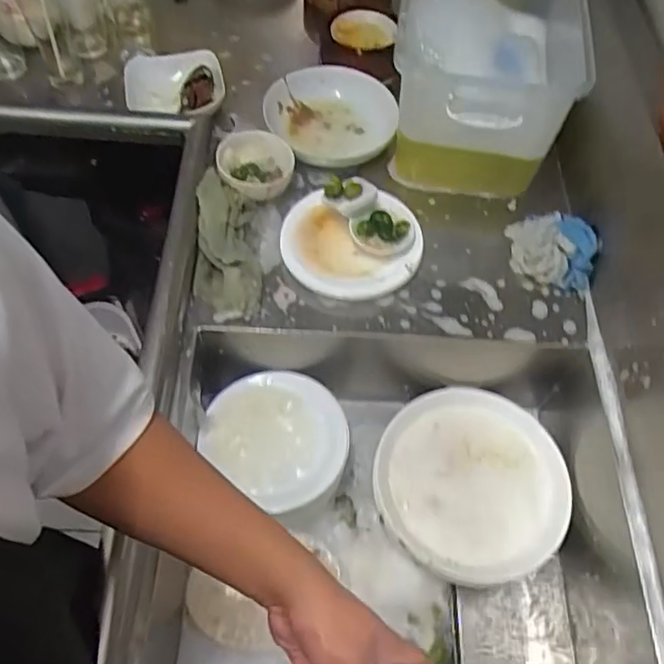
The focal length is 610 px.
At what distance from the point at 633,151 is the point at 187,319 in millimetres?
613

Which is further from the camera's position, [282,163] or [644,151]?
[282,163]

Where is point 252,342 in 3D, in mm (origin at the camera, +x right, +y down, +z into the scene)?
(-105, 14, 804)

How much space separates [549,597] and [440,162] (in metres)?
0.625

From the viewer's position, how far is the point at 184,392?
0.778 meters

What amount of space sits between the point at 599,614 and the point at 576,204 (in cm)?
56.4

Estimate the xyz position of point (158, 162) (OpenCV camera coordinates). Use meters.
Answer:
(-0.338, -0.330, 1.191)

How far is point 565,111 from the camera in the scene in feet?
2.561

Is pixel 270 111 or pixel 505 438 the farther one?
pixel 270 111

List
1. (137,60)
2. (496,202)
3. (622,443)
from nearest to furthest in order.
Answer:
1. (622,443)
2. (496,202)
3. (137,60)

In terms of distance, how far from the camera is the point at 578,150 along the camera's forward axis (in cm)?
82.7

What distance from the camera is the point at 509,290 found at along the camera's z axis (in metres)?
0.846

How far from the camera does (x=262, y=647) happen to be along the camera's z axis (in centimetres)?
75.1

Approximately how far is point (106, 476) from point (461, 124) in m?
0.633

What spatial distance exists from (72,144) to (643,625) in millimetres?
1265

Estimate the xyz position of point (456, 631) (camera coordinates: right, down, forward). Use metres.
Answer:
(0.162, 0.391, 0.800)

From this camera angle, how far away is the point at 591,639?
2.618 ft

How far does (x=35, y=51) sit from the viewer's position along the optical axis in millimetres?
1007

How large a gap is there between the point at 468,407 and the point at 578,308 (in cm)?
20.1

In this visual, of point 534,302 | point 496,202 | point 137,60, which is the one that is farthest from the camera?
point 137,60

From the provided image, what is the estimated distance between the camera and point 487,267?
2.853 ft

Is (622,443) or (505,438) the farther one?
(505,438)

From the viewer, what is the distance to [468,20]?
0.994 meters
